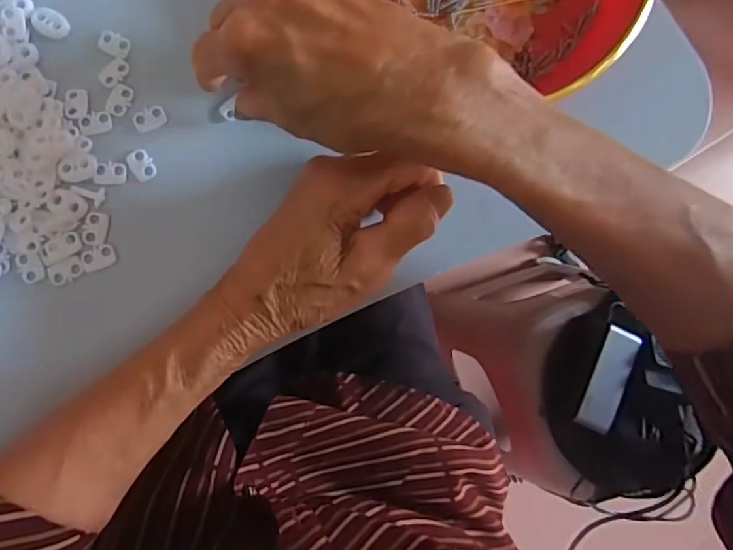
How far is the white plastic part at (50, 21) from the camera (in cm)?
30.1
